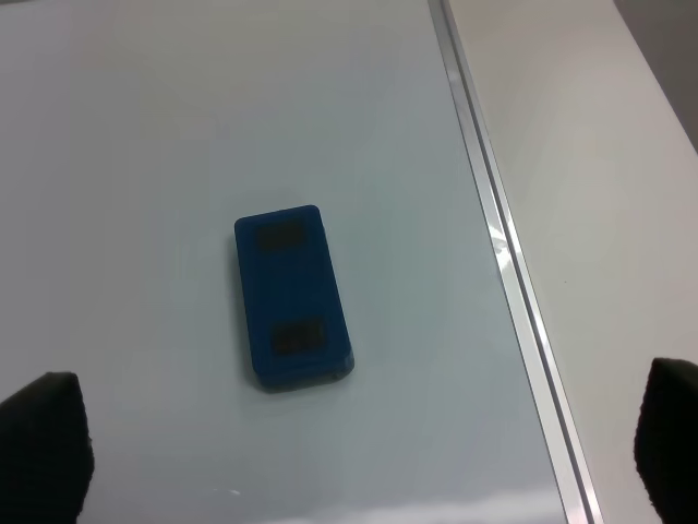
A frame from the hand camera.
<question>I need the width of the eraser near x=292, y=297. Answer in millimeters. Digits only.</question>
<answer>56</answer>
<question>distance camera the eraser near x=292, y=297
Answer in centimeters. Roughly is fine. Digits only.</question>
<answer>38</answer>
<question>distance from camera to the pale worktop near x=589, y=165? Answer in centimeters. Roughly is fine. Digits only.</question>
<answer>46</answer>
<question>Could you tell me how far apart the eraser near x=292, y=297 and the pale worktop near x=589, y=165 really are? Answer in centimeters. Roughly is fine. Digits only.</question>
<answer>23</answer>
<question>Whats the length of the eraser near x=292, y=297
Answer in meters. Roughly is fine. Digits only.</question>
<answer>0.11</answer>
